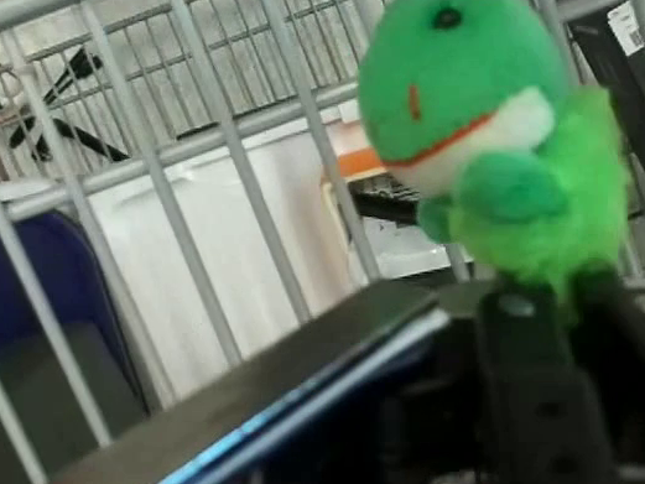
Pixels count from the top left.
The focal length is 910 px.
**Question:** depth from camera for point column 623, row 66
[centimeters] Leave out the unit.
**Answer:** 65.2

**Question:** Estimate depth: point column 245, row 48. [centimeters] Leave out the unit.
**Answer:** 86.0

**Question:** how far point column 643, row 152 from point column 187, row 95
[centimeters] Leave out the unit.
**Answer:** 43.8

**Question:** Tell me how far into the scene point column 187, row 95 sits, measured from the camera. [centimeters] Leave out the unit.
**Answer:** 90.0

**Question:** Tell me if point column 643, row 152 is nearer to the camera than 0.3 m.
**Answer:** no

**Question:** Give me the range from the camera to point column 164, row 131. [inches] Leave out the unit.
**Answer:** 36.2

